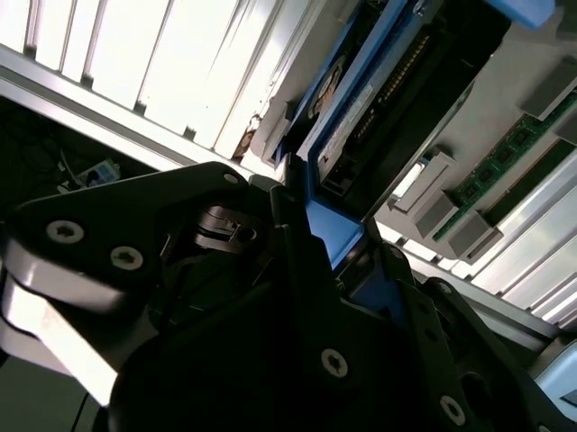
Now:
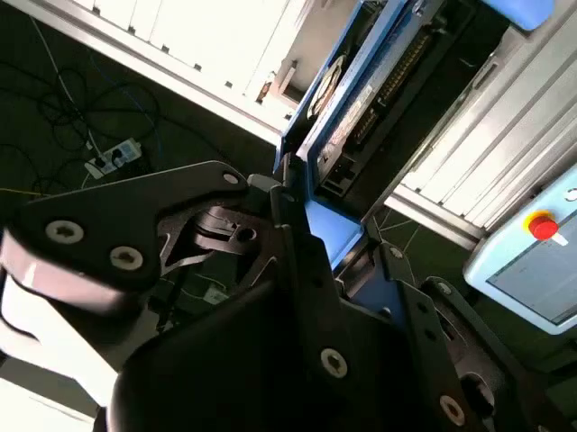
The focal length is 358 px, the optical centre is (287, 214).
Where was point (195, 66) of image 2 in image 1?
[136, 107]
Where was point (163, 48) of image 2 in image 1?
[85, 80]
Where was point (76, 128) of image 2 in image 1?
[46, 147]
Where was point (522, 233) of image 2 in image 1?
out of view
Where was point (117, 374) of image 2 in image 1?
on the gripper
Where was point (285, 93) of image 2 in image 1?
[275, 154]
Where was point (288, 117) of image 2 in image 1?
hidden
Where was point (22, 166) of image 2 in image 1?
out of view
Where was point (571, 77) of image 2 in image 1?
out of view
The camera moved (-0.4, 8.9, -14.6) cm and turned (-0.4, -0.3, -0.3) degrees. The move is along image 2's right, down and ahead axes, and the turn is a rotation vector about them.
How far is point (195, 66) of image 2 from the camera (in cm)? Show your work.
Same point in image 1: (136, 107)
Lens distortion: small
Without the rotation = (136, 107) rotated by (0.4, 0.3, 0.3) degrees = (138, 104)
Disparity in x = 138 − 195 = -57 px
Pixels from centre = 138 − 287 = -149 px
Depth = (focal length × move right − pixels from centre × move ahead) ÷ disparity = (358 × (-0.4) − (-149) × (-14.6)) ÷ (-57) = (-143.2 − 2175.4) ÷ (-57) = -2318.6 ÷ (-57) = 40.7 cm
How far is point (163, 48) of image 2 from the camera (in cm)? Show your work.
Same point in image 1: (85, 80)
Lens distortion: small
Without the rotation = (85, 80) rotated by (0.4, 0.3, 0.3) degrees = (88, 76)
Disparity in x = 88 − 163 = -75 px
Pixels from centre = 88 − 287 = -199 px
Depth = (focal length × move right − pixels from centre × move ahead) ÷ disparity = (358 × (-0.4) − (-199) × (-14.6)) ÷ (-75) = (-143.2 − 2905.4) ÷ (-75) = -3048.6 ÷ (-75) = 40.6 cm
